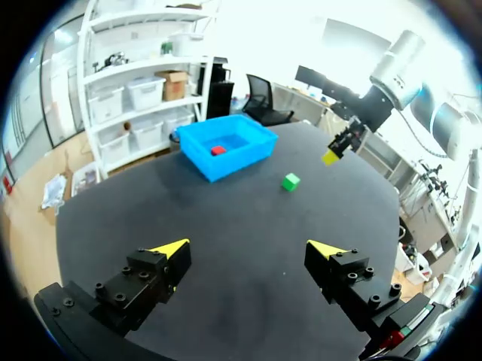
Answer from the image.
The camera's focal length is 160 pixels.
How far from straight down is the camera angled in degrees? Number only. 47
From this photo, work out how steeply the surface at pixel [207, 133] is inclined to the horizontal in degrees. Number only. 86
